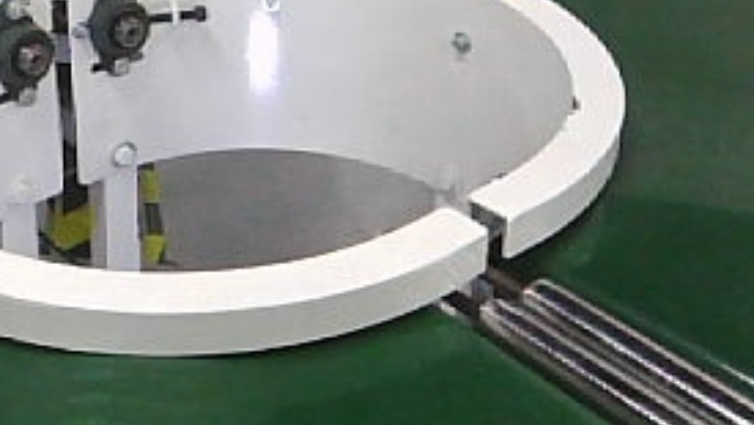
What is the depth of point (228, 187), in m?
2.41
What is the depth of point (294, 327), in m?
0.81
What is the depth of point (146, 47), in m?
1.34
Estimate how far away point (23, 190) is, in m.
1.29
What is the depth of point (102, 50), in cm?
128.9
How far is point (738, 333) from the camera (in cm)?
84.5
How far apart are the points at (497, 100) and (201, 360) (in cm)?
51.9
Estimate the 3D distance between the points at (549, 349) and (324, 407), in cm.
15.1
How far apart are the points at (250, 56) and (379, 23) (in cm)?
14.1
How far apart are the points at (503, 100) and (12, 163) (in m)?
0.46
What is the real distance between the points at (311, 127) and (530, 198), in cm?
50.7
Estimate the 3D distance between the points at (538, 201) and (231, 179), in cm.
153.3
